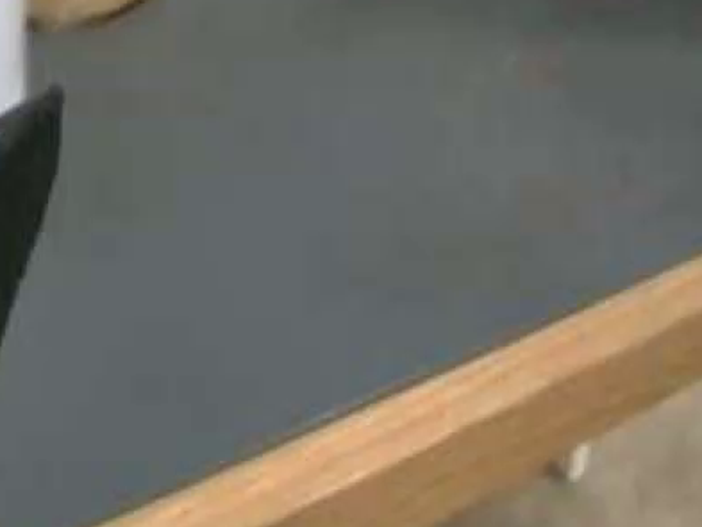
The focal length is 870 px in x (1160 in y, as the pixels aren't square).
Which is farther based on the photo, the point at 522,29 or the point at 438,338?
the point at 522,29

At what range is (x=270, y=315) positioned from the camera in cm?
24.4

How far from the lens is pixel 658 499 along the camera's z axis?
1283 millimetres

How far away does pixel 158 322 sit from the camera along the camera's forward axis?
0.243 meters

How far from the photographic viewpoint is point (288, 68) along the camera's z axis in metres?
0.362

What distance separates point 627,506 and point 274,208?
1.106 metres

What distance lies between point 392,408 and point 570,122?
14.6cm

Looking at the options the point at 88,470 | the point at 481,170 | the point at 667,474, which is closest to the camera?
the point at 88,470

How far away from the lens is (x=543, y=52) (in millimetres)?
375

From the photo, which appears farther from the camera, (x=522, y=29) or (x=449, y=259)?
(x=522, y=29)

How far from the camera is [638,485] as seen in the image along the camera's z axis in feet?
4.281

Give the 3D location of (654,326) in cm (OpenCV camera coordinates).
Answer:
(8.4, 1.2, 24.5)

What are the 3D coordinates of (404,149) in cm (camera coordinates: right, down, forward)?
(1.9, -3.2, 31.4)

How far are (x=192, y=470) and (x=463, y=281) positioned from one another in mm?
93

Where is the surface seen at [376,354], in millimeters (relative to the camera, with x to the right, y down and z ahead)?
(7, 17, 234)

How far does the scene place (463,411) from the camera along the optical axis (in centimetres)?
22.1

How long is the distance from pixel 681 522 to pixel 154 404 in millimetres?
1178

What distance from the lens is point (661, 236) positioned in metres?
0.273

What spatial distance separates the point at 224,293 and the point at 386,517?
70mm

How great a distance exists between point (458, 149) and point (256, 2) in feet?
0.489

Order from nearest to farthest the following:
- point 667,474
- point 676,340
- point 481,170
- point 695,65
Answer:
point 676,340
point 481,170
point 695,65
point 667,474

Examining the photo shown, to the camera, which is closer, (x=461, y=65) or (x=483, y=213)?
(x=483, y=213)

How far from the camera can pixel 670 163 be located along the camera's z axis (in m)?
0.306
